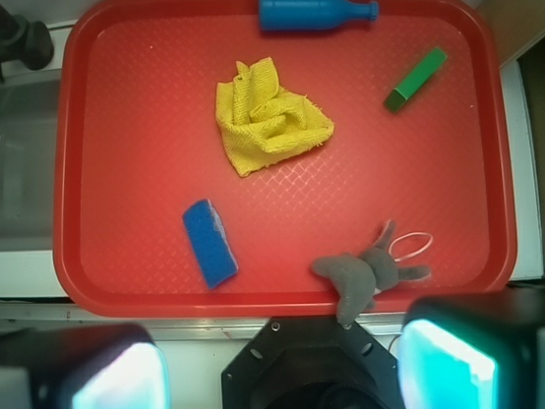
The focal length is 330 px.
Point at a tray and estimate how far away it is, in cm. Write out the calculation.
Position in the image: (135, 137)
Edge pixels: (57, 154), (507, 150)
Size in the image = sqrt((507 - 57)^2 + (154 - 150)^2) = 450 px
Physical size: about 41.1 cm
Depth = focal length * physical size / size in the image = 330 * 41.1 / 450 = 30.1 cm
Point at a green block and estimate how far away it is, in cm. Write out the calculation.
Position in the image: (416, 79)
Edge pixels: (388, 108), (442, 51)
Size in the image = sqrt((442 - 388)^2 + (108 - 51)^2) = 79 px
Physical size: about 6.9 cm
Depth = focal length * physical size / size in the image = 330 * 6.9 / 79 = 28.8 cm
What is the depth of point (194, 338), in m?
0.29
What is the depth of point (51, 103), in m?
0.30
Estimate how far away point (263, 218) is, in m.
0.29
